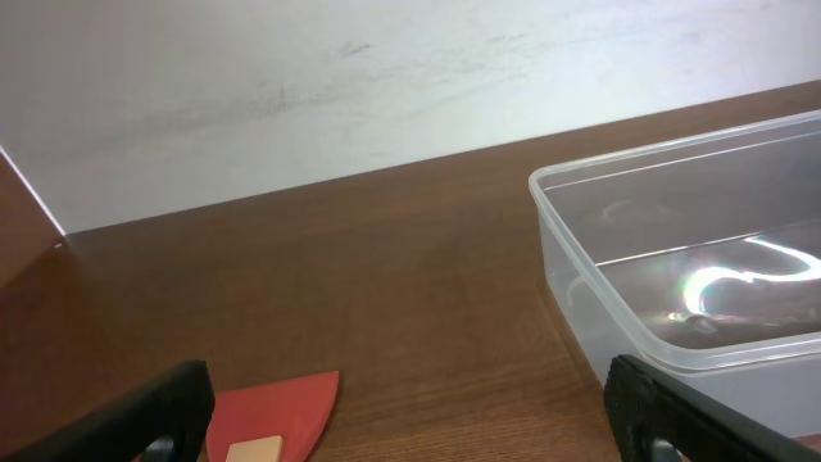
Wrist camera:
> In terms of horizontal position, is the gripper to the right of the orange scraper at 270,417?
Yes.
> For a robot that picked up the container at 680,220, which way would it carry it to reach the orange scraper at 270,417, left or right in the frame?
Left.
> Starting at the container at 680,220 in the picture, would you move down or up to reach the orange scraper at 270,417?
Down.
